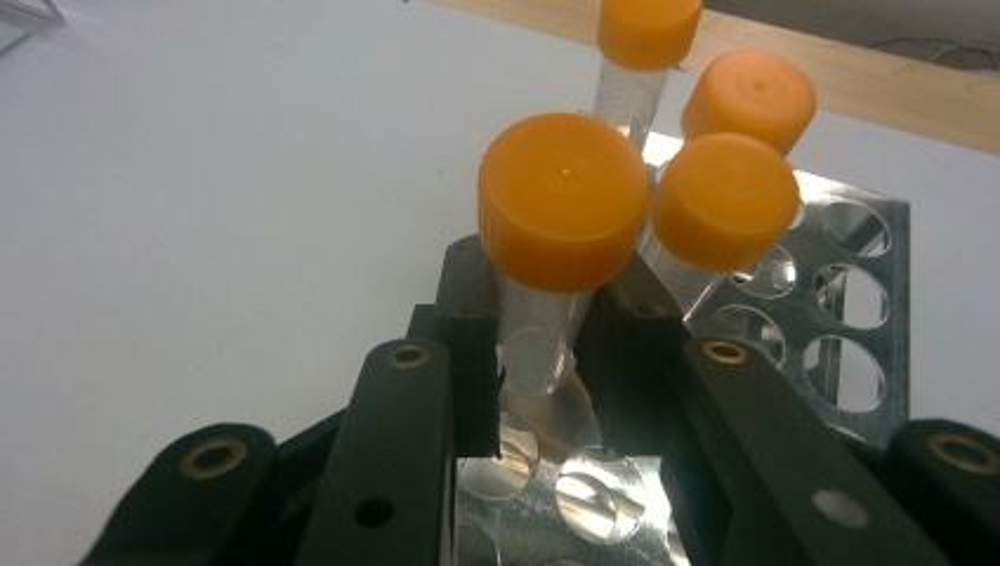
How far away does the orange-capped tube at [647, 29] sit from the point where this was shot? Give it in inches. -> Looks like 4.1 in.
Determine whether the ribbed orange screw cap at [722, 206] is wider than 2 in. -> no
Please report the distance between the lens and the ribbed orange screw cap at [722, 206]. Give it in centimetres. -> Its depth is about 7.7 cm.
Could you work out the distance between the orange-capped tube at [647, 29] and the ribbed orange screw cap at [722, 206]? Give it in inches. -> My estimate is 1.9 in.
